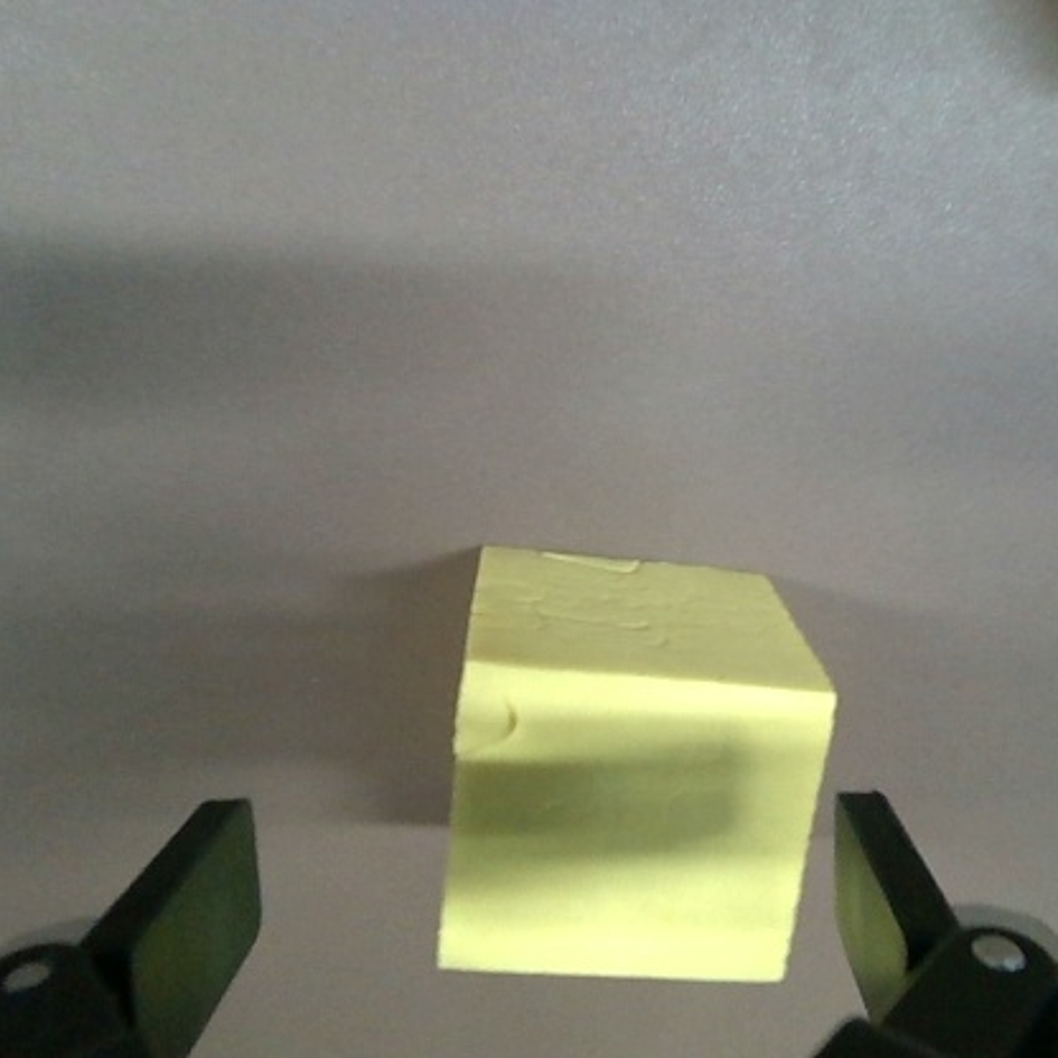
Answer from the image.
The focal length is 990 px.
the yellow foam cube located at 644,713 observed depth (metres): 0.162
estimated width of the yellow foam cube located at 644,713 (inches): 2.4
